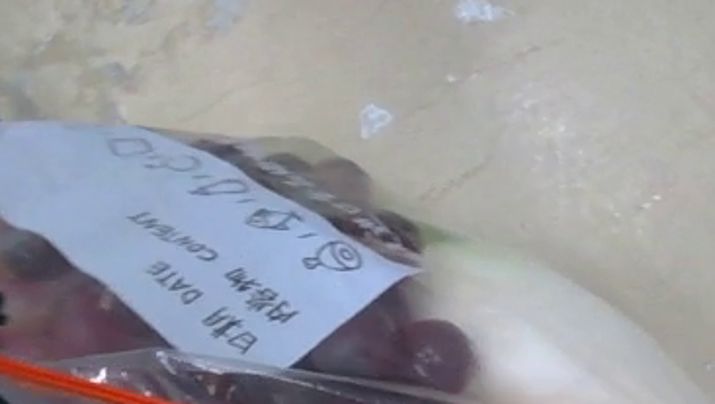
Q: Camera-to-pixel (x=710, y=211) range? Round it. Spell it out.
A: Thirty-four centimetres
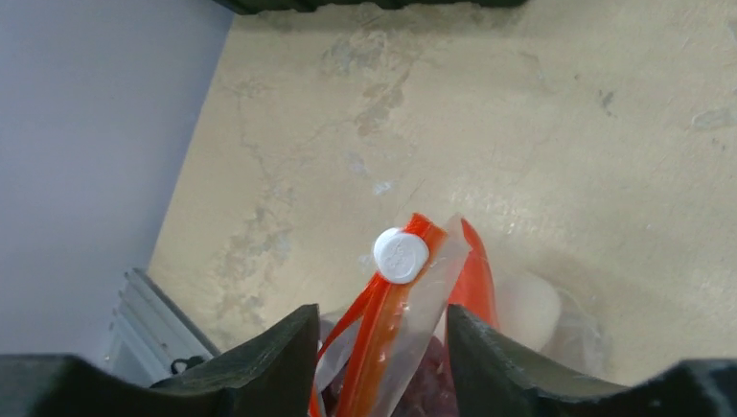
Q: Camera-to-pixel (x=104, y=196) range? Round it. Spell it out.
A: Fifty-four centimetres
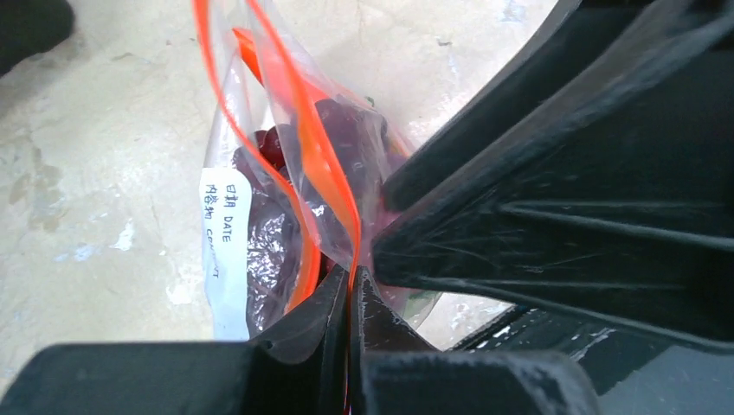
Q: Camera-to-pixel (x=544, y=59) range? Round it. Spell it out.
A: Ten centimetres
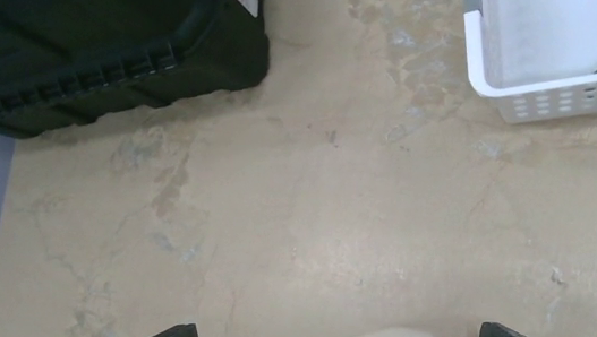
Q: Camera-to-pixel (x=471, y=33) range? Round it. Spell it out.
A: Thirty-three centimetres
